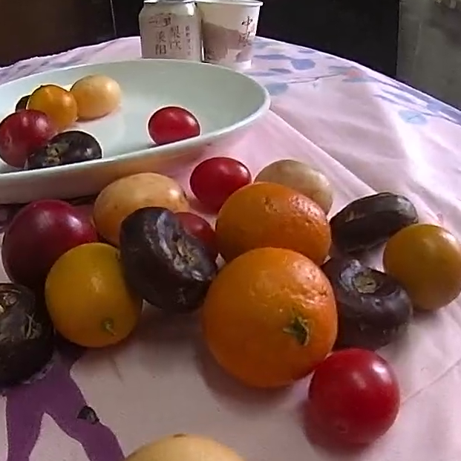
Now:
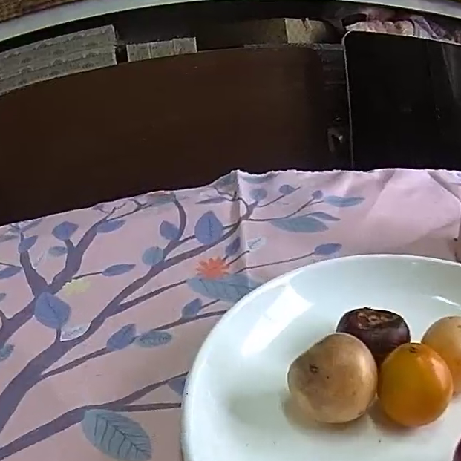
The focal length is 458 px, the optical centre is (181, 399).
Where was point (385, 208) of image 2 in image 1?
[96, 60]
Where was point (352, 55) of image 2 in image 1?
out of view
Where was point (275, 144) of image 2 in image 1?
hidden
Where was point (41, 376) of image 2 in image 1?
out of view
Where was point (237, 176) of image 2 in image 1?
out of view
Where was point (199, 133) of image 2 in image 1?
out of view
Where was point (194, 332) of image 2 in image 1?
out of view
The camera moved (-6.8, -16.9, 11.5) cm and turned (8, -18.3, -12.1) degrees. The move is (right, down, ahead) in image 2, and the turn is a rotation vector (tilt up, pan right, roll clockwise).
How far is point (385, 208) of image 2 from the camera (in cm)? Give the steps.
Match in image 1: (96, 60)
Lens distortion: too large to triangulate
Estimated depth ≈ 39.0 cm
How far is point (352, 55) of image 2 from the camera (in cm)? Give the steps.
Match in image 1: out of view, so can't triangulate
Estimated depth ≈ 71.9 cm
